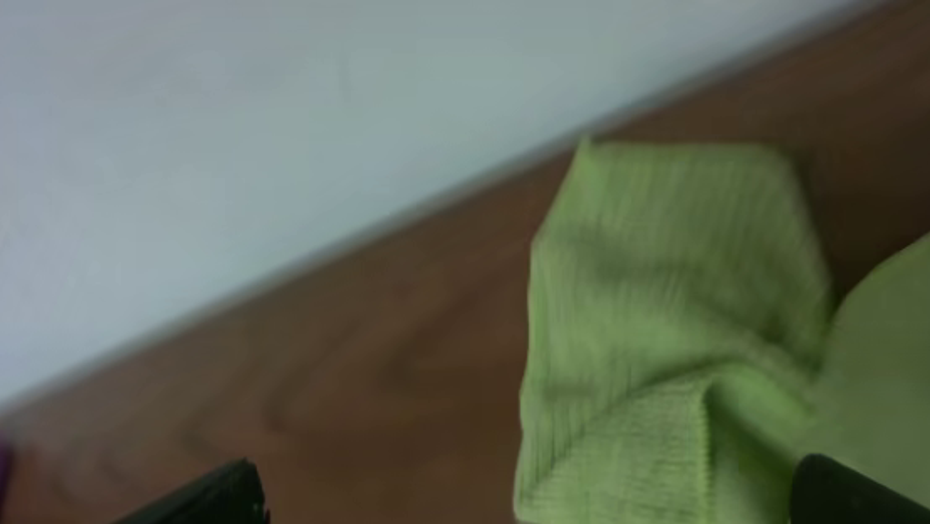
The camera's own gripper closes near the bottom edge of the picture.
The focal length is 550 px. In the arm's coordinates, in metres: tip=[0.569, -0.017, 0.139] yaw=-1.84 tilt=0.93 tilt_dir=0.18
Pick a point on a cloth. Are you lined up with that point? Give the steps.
Cloth: at (700, 377)
Spot straight below the gripper: (705, 510)
Error right in the image ≈ 0.004 m
Error up in the image ≈ 0.052 m
Image right, in the arm's axes = (cos(yaw), sin(yaw)) = (cos(-1.84), sin(-1.84)) = (-0.266, -0.964)
Image up, in the arm's axes = (-sin(yaw), cos(yaw)) = (0.964, -0.266)
Move = error right × image right + error up × image up = 0.004 × (-0.266, -0.964) + 0.052 × (0.964, -0.266) = (0.049, -0.018) m
New position = tip + move = (0.569, -0.017) + (0.049, -0.018) = (0.618, -0.035) m
Distance to move = √(0.049² + (-0.018)²) = 0.052 m
Lined up (within 0.02 m)? 0.052 ≥ 0.02, so no
